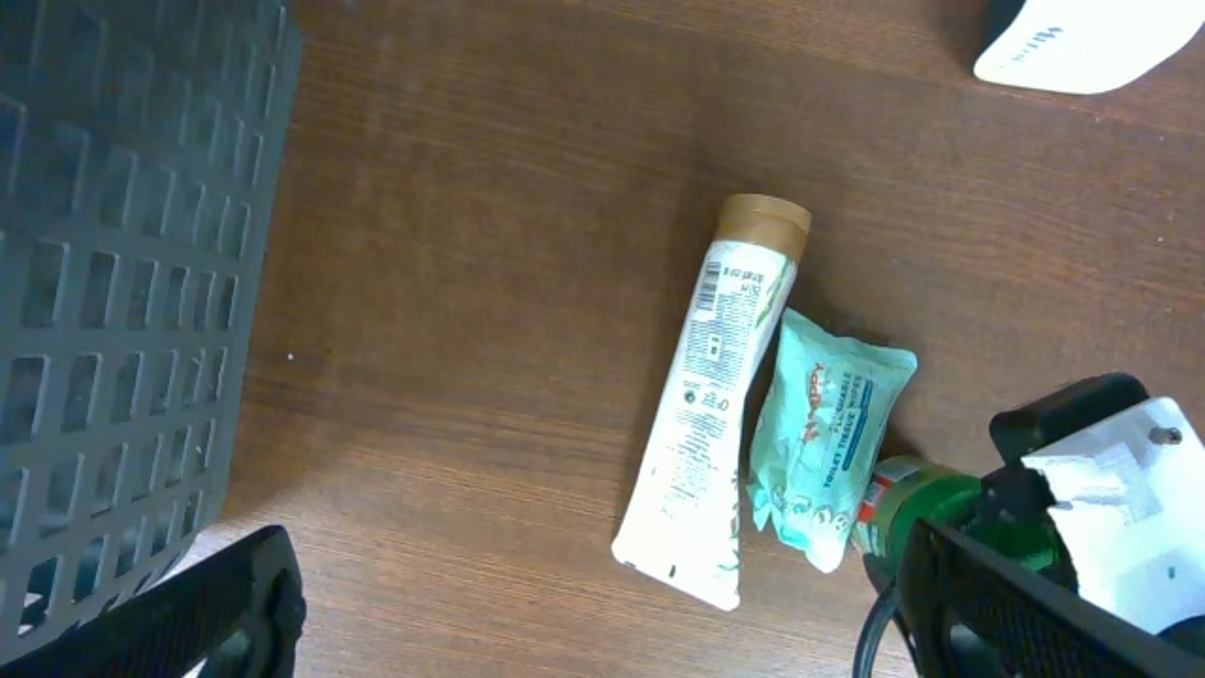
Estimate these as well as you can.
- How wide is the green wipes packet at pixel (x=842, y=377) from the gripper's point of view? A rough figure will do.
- Approximately 6 cm.
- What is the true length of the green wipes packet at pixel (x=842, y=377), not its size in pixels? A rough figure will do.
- Probably 11 cm.
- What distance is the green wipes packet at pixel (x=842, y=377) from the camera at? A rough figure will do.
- 32 cm from the camera.
